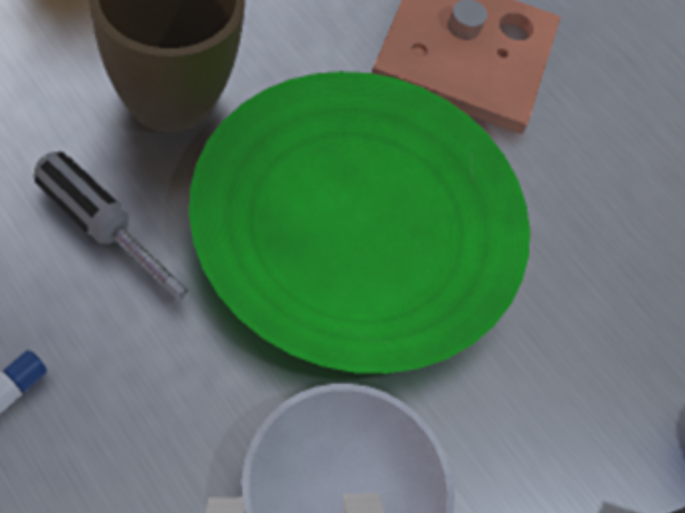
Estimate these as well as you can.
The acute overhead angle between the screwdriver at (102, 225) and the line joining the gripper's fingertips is 46 deg.
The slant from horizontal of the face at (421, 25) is 0 deg.
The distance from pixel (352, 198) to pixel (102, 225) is 0.125m.
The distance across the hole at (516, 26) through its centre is 0.020m.
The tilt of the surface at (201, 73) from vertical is 3 deg.
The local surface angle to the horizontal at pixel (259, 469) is 56 deg.
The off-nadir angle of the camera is 28 deg.
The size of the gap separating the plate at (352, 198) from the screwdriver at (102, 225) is 0.012m.
